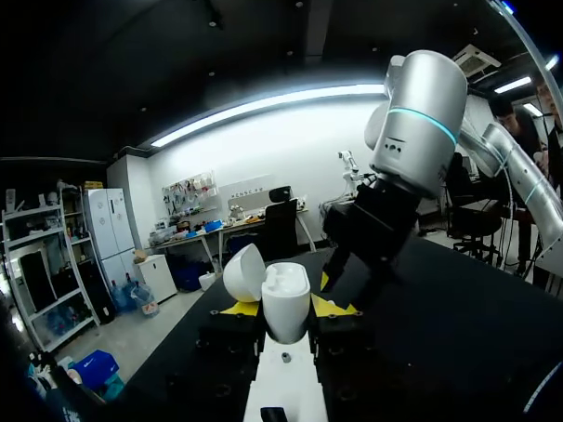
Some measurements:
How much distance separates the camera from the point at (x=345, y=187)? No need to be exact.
about 118 in
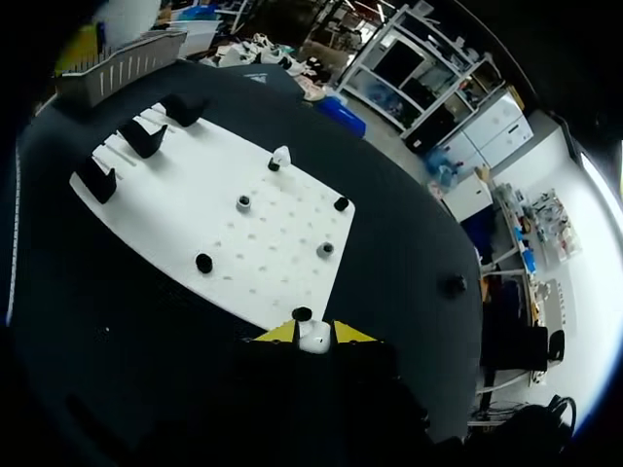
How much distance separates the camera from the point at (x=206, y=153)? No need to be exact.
about 7 in
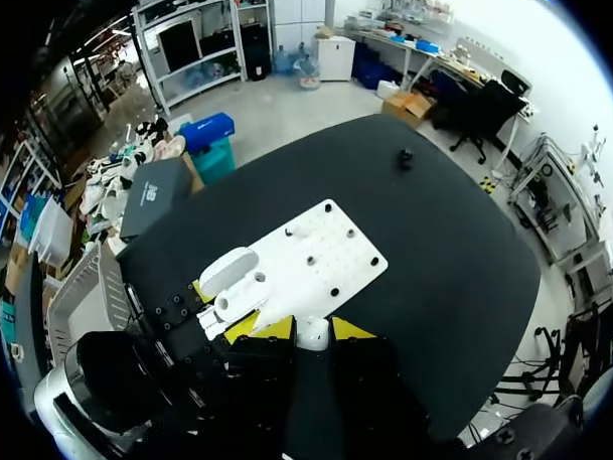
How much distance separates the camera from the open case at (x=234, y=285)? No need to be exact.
about 6 in
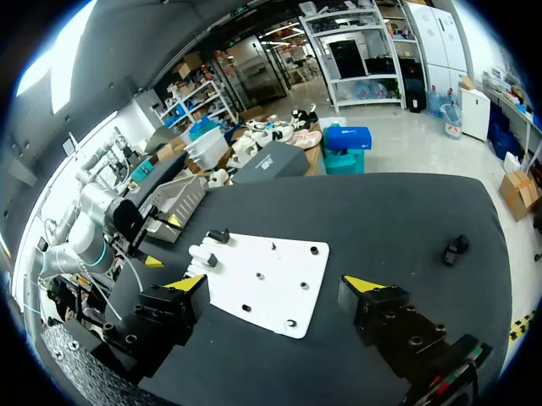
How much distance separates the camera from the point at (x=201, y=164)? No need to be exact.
about 70 in
